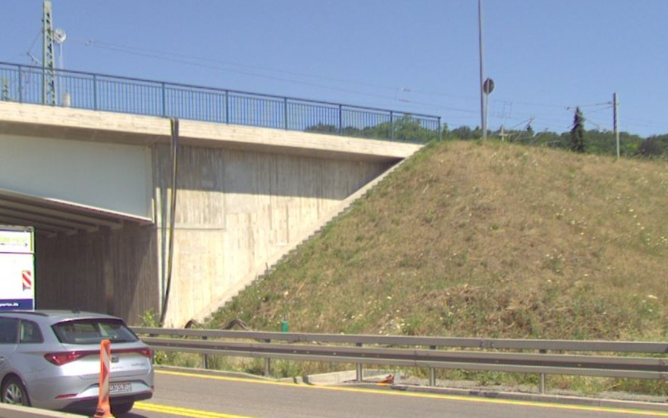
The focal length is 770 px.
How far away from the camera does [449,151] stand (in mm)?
30518

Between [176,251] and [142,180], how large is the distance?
2.78m

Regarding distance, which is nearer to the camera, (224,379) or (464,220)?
(224,379)

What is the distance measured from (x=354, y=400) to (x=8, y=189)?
17474mm

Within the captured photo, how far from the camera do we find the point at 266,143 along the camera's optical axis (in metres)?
29.1

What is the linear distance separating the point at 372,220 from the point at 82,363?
63.3 feet

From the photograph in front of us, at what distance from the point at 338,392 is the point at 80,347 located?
6006 millimetres

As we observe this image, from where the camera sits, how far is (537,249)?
72.7 feet

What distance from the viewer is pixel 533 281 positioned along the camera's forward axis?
20.7 metres

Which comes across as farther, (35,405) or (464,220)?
(464,220)

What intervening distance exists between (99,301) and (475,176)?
15194 millimetres

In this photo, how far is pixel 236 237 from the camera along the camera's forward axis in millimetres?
28970

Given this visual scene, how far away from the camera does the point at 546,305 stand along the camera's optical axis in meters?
18.5

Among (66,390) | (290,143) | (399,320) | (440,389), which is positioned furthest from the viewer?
(290,143)

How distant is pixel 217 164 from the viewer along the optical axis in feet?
94.9

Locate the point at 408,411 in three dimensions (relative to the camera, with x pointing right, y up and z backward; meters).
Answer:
(1.08, -2.86, -11.10)

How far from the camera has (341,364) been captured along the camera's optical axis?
48.1 feet

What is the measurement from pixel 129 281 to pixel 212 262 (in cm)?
324

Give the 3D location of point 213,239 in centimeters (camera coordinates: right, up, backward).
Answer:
(-453, -108, -2846)

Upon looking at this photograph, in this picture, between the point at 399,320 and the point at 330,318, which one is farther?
the point at 330,318

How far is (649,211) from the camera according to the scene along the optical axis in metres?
28.9

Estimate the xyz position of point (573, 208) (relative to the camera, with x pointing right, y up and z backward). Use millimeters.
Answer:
(7716, -51, -26034)

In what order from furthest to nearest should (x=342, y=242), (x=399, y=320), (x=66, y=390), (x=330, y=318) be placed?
(x=342, y=242), (x=330, y=318), (x=399, y=320), (x=66, y=390)
